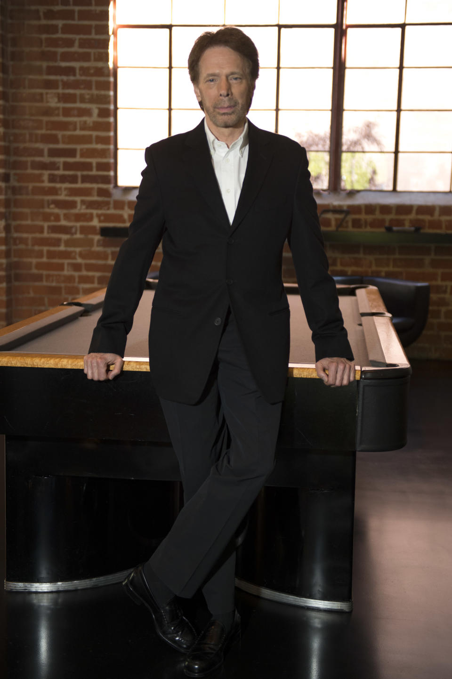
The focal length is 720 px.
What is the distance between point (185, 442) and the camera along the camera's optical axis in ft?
6.17

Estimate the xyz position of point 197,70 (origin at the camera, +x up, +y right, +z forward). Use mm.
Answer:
(693, -73, 1846)

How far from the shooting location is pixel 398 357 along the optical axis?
2.09m

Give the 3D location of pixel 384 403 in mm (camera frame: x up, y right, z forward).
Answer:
(-169, 420, 1895)

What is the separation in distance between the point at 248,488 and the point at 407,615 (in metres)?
0.78

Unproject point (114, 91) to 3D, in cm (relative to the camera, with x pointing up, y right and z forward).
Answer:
(219, -99, 635)

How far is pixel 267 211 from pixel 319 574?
3.75 ft

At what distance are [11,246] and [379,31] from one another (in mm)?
3683

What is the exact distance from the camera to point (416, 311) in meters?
5.22

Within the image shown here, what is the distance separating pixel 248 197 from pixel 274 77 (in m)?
4.88

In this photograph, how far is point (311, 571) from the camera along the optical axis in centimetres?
222

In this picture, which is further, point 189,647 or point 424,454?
point 424,454

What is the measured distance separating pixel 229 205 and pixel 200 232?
0.11 m

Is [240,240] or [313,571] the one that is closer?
[240,240]

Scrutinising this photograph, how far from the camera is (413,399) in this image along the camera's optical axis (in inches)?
193

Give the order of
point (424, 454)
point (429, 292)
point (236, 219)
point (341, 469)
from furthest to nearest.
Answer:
point (429, 292)
point (424, 454)
point (341, 469)
point (236, 219)

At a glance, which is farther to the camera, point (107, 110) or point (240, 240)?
point (107, 110)

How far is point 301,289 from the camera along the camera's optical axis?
1943 mm

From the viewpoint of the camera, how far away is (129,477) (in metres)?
2.18

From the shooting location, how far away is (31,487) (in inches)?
89.4

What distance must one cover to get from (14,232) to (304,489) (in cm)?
484

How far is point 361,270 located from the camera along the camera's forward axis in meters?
6.26

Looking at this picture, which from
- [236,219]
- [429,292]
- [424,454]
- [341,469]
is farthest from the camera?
[429,292]
